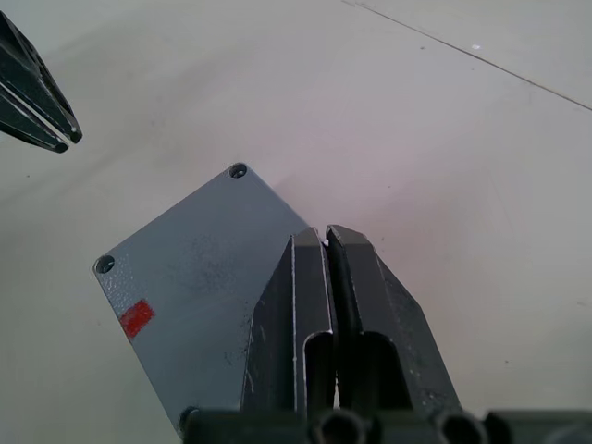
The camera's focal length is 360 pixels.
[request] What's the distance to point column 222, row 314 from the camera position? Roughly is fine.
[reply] about 4 in
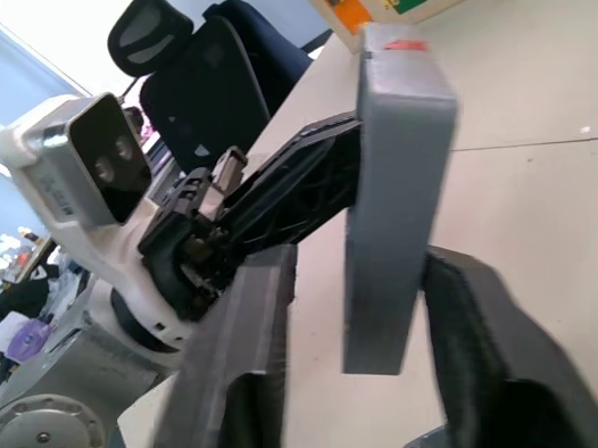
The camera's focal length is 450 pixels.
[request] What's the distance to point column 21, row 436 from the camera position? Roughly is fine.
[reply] about 7 in
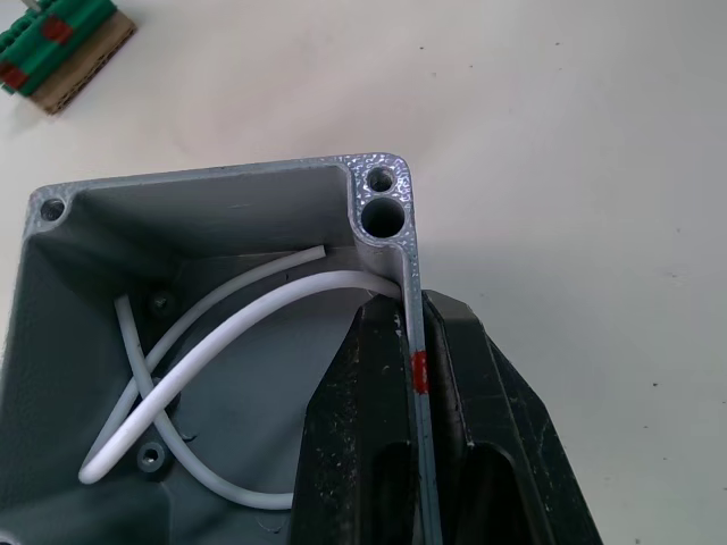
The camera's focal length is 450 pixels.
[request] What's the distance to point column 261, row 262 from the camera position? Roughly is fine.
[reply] about 5 in
